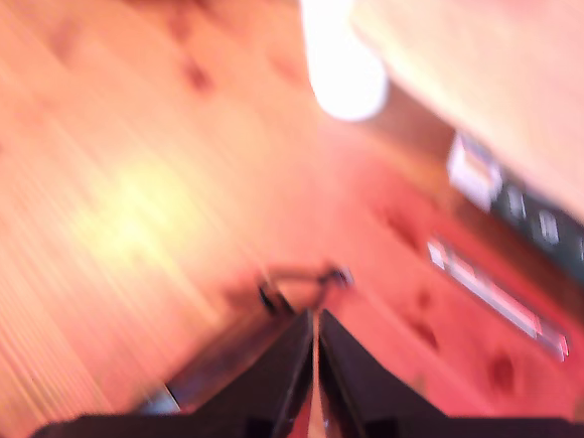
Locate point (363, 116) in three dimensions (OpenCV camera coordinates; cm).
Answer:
(6.5, -9.3, 41.5)

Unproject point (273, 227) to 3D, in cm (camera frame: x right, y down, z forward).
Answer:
(-1.5, 0.7, 37.6)

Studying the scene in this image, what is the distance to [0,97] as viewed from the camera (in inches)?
18.49

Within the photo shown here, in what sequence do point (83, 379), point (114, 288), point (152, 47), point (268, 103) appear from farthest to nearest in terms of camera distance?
1. point (152, 47)
2. point (268, 103)
3. point (114, 288)
4. point (83, 379)

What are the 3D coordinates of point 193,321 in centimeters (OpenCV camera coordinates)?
(-7.4, 7.8, 34.8)

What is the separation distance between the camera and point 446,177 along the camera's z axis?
37.9cm

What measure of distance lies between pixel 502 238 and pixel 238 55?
301mm

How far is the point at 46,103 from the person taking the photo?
0.460 m

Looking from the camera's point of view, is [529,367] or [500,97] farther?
[529,367]

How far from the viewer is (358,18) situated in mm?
277

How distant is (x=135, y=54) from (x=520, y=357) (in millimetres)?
443

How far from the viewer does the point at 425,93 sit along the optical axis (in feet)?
0.860

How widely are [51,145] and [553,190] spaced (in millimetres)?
414

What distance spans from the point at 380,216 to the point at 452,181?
68 millimetres

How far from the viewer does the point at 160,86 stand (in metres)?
0.454

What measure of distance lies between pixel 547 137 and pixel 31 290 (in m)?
0.377

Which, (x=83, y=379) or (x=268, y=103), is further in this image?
(x=268, y=103)

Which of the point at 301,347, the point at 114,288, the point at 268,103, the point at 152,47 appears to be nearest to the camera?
the point at 301,347

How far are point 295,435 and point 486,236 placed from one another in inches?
11.90

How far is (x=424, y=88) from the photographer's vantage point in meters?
0.261

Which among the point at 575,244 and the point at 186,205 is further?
the point at 186,205

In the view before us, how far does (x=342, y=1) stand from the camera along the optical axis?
32.2 centimetres

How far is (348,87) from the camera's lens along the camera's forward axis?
0.396 m
